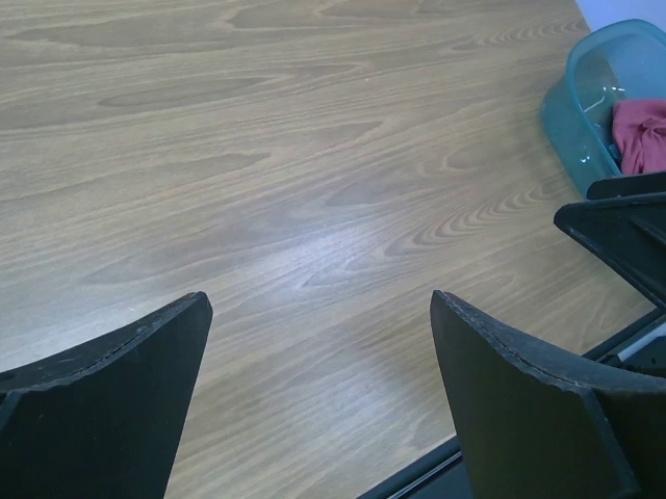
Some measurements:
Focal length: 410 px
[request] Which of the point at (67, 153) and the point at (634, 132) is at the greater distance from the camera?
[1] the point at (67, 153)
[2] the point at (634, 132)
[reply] 2
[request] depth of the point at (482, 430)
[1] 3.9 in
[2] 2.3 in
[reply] 1
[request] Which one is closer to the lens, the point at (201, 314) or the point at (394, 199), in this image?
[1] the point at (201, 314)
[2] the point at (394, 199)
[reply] 1
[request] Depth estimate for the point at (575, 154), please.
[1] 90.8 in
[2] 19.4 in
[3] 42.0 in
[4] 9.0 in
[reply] 2
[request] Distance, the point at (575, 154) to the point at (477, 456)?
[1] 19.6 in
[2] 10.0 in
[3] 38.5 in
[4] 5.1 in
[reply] 1
